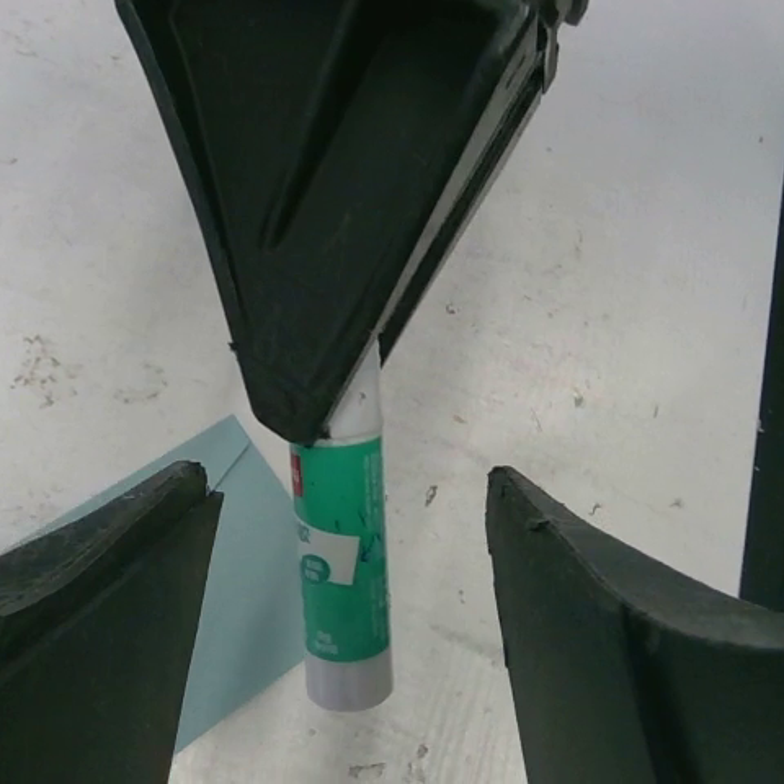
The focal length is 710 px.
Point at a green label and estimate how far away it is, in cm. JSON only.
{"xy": [335, 472], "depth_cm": 13.7}
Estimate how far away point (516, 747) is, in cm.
29.8
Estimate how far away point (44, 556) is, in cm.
9.3
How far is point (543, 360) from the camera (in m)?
0.374
